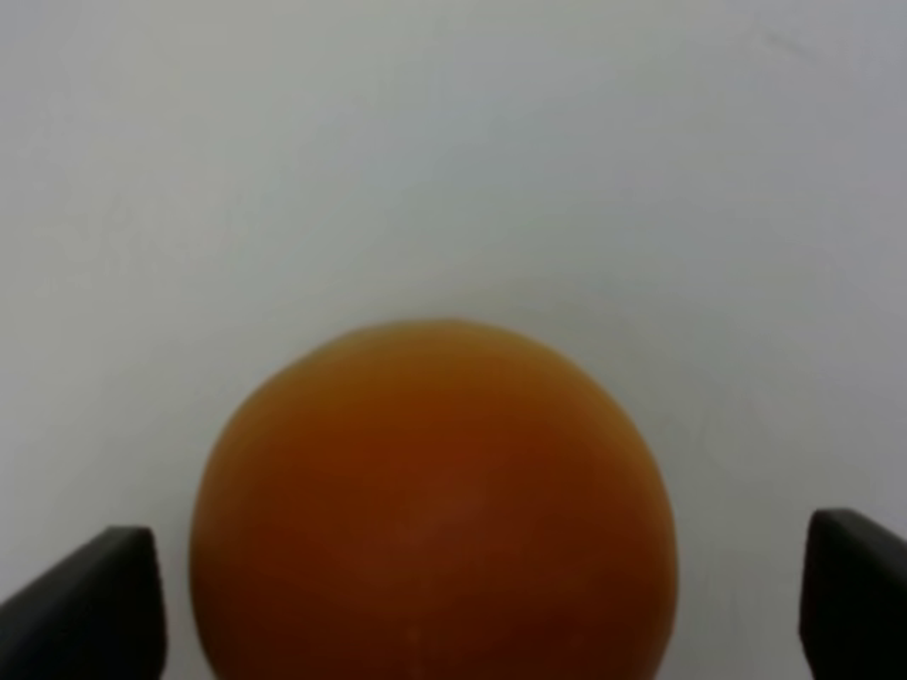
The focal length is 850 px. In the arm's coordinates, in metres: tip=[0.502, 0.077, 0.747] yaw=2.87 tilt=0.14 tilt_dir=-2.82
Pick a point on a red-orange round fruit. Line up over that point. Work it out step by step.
Red-orange round fruit: pixel (432, 496)
Going straight down, the gripper lands at: (485, 566)
Gap right in the picture ≈ -0.008 m
Gap up in the picture ≈ 0.014 m
Picture right, in the arm's axes = (cos(yaw), sin(yaw)) = (cos(2.87), sin(2.87)) = (-0.963, 0.268)
Picture up, in the arm's axes = (-sin(yaw), cos(yaw)) = (-0.268, -0.963)
Move = gap right × picture right + gap up × picture up = -0.008 × (-0.963, 0.268) + 0.014 × (-0.268, -0.963) = (0.004, -0.016) m
New position = tip + move = (0.502, 0.077) + (0.004, -0.016) = (0.506, 0.061) m
Distance to move = √(0.004² + (-0.016)²) = 0.016 m
Lined up before moving (within 0.02 m)? 0.016 < 0.02, so yes
